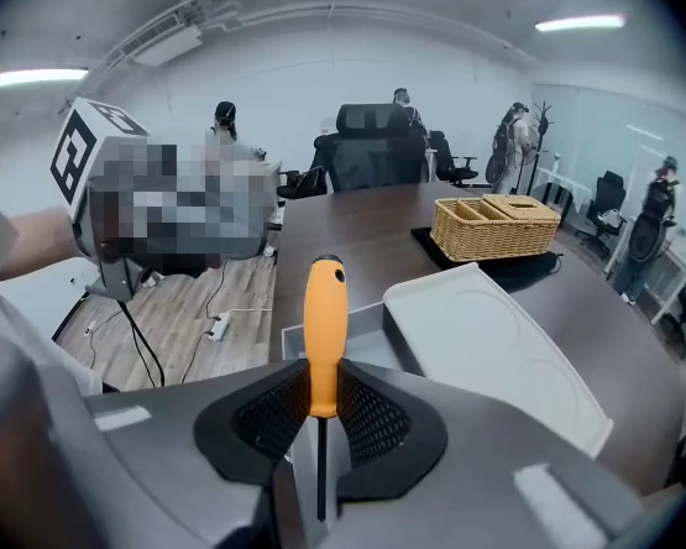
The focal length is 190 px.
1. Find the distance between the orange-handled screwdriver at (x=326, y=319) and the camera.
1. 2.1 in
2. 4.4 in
2
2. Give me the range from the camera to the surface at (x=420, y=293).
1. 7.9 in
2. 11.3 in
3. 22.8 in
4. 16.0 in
1
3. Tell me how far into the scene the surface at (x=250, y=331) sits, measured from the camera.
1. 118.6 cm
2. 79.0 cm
1
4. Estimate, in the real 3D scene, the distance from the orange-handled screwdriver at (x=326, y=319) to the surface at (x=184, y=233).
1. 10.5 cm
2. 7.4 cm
1
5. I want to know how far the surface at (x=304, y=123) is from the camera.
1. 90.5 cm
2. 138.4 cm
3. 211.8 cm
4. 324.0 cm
3
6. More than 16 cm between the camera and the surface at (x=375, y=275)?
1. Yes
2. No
1
